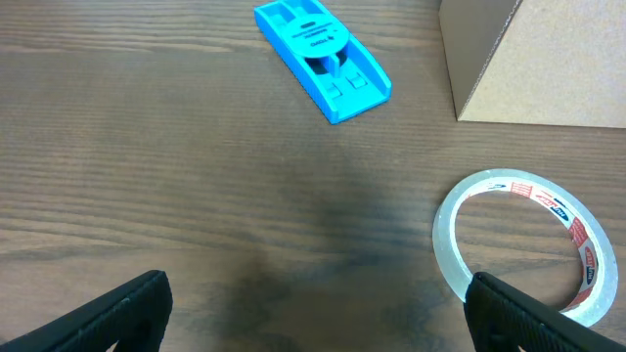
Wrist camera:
For the next grasp on the tape roll, shift left or shift right? Use a full sentence. The tape roll is positioned to the gripper's right.
For the blue eraser, what's the left/right correction for the gripper? Use a full sentence. The left/right gap between the gripper fingers and the blue eraser measures 0.02 m to the right.
please estimate depth for the blue eraser
Use a full sentence. The blue eraser is at a depth of 0.24 m.
Hand frame: the blue eraser's up/down offset from the tool axis? Use a full sentence. For the arm to point straight at the blue eraser, its up/down shift in the gripper's own frame is 0.04 m up.
